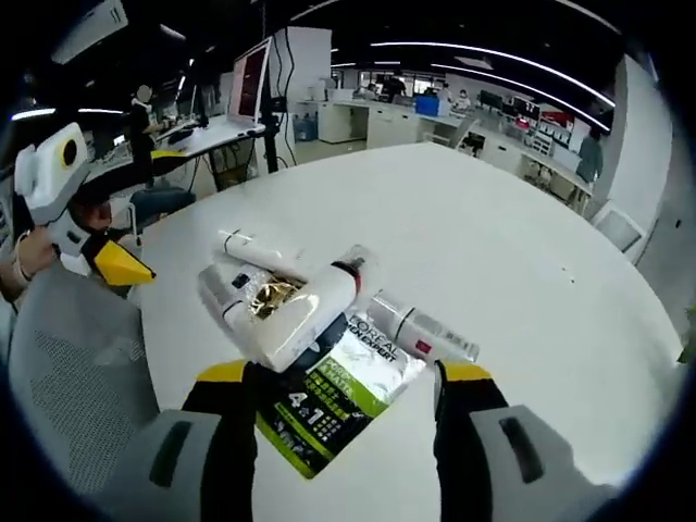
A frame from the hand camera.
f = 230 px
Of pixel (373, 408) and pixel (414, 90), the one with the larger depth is pixel (414, 90).
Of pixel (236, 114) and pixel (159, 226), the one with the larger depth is pixel (236, 114).
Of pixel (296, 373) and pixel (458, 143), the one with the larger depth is pixel (458, 143).
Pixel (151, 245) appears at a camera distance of 0.330 m.
